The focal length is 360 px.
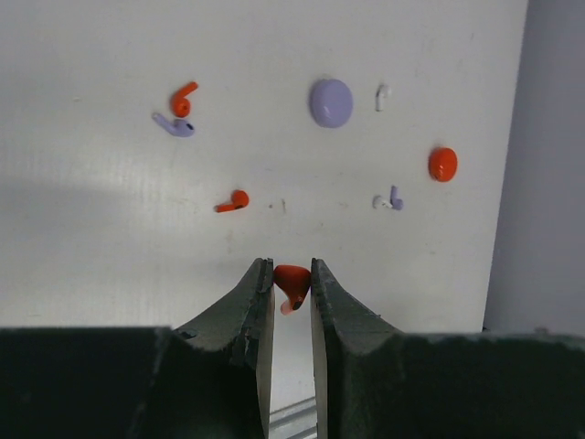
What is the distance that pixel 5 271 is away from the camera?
0.24 meters

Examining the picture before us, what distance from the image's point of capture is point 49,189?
0.25 m

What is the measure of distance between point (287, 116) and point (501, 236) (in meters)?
0.53

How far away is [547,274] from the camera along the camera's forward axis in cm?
62.7

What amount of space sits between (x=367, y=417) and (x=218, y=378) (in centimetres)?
2.3

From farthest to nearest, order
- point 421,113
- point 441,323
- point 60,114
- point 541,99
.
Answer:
point 541,99
point 441,323
point 421,113
point 60,114

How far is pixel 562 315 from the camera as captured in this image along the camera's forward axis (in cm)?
61.2

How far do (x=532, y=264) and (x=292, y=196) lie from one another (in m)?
0.52

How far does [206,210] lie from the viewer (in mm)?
322

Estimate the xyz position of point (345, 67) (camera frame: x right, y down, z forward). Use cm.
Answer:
(5.9, -17.2, 39.4)

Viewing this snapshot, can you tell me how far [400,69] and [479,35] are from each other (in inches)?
7.86

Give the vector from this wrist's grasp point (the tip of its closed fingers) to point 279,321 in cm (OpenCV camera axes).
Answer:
(-1.5, 8.9, 24.0)

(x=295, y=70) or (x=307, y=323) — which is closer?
(x=295, y=70)

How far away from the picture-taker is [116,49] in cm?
26.3

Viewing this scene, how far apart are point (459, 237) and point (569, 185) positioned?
21.5 centimetres

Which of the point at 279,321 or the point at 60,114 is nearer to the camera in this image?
the point at 60,114

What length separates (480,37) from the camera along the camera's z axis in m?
0.54

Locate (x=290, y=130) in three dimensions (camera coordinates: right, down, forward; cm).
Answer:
(-0.3, -9.4, 36.3)

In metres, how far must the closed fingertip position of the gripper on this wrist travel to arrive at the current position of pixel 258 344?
0.06

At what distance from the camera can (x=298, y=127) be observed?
0.37 meters

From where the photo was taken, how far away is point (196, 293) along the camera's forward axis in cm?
32.8

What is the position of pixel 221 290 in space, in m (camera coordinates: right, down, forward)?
(-0.068, 0.064, 0.342)

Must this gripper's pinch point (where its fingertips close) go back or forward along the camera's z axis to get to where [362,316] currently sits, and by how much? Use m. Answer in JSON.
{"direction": "back", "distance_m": 0.064}

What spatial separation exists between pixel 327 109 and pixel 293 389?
316 mm

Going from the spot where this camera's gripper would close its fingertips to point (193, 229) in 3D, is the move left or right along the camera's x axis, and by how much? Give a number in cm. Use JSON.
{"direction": "left", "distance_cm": 8.8}

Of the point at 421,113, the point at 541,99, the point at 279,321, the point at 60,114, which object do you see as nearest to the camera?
the point at 60,114

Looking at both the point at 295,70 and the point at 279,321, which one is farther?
the point at 279,321
